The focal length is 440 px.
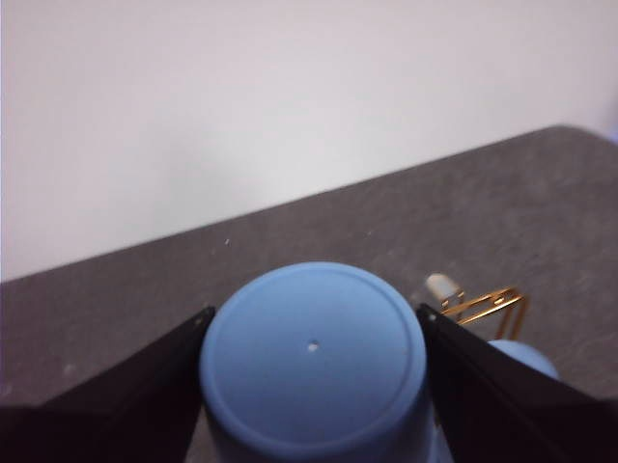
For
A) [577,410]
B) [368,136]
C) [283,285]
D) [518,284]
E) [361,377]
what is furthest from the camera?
[368,136]

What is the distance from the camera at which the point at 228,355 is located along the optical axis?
0.344 feet

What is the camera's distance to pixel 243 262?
0.635 metres

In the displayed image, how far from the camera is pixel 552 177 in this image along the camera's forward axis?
30.24 inches

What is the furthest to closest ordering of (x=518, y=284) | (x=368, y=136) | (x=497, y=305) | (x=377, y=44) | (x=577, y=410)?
(x=368, y=136) → (x=377, y=44) → (x=518, y=284) → (x=497, y=305) → (x=577, y=410)

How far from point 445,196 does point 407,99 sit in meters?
0.171

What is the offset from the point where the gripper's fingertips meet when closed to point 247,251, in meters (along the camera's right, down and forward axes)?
(-0.102, 0.002, 0.524)

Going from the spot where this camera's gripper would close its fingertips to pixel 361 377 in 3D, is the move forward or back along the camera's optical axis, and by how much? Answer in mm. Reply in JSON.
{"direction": "back", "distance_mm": 35}

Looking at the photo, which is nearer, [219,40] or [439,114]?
[219,40]

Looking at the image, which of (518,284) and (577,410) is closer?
(577,410)

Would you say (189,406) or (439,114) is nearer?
(189,406)

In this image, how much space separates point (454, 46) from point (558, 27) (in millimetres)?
210

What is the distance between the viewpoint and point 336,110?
2.212 ft

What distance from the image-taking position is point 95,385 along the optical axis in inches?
3.39

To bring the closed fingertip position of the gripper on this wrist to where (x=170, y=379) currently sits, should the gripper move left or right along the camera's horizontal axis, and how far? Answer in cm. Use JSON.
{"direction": "left", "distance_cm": 3.2}

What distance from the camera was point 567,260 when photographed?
1.980 feet

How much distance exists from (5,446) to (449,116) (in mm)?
795

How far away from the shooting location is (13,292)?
0.615 meters

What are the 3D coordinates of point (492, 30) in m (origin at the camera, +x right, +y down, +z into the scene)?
(0.280, -0.321, 0.698)

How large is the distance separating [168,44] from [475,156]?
0.573 metres

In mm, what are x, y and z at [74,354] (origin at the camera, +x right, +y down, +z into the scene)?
(-286, 145, 524)

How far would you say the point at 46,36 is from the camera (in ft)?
1.594

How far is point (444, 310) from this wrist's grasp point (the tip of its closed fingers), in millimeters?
233

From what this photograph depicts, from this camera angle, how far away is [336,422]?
9.0 cm

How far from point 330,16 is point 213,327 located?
1.883 ft

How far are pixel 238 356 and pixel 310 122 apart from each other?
59.8 centimetres

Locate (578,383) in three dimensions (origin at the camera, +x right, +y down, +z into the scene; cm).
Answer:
(27.3, 15.8, 45.8)
